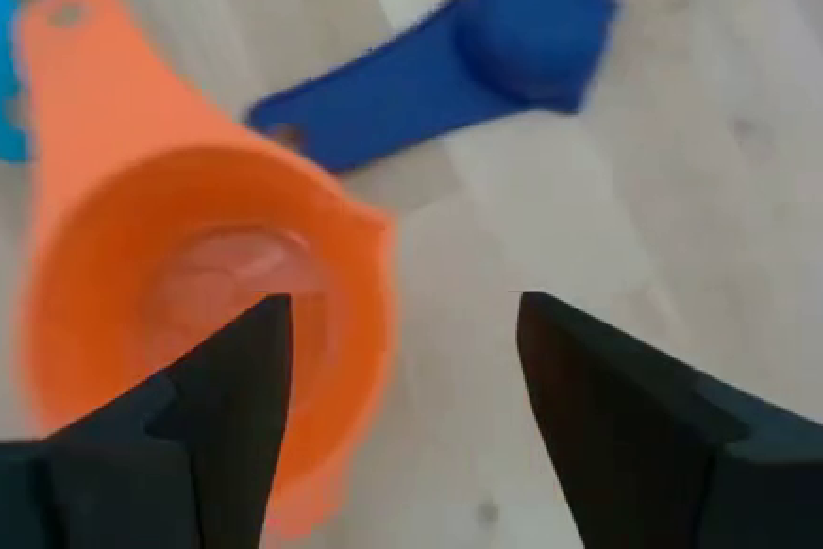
Q1. Please find the distance between the cup @ (x=191, y=304) and the gripper's fingertips.
1: 8.3 cm
2: 4.7 cm
3: 2.6 cm
A1. 1

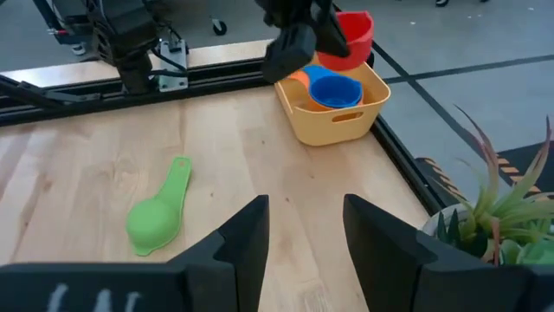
Q2. Please find the distance between the basket @ (x=333, y=117) and the gripper's fingertips.
1: 28.6 cm
2: 16.6 cm
A2. 1

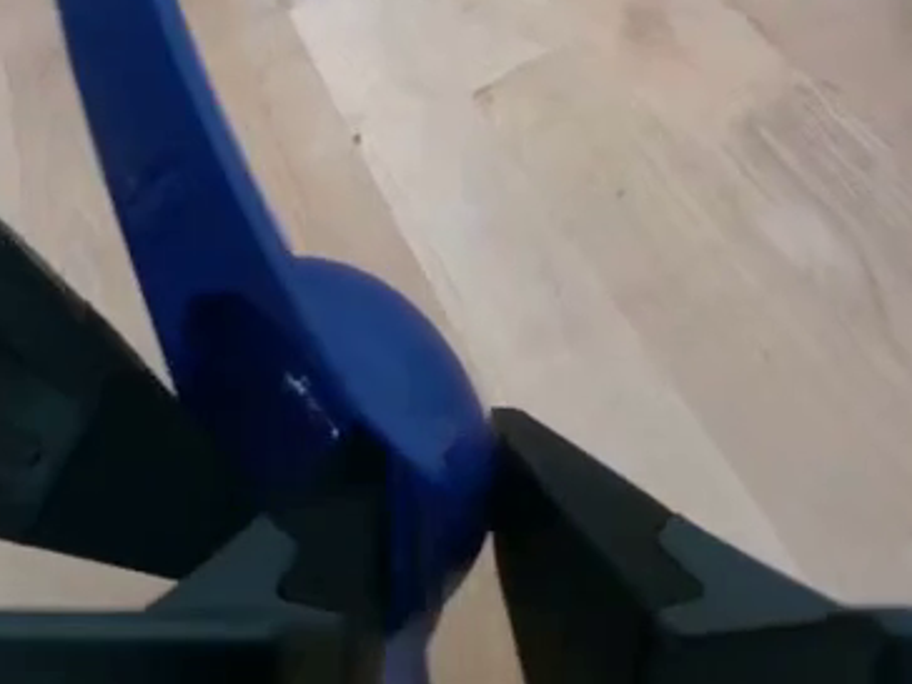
Q3. Please find the distance between the handle @ (x=119, y=76) and the gripper's fingertips.
1: 11.4 cm
2: 6.0 cm
A3. 2

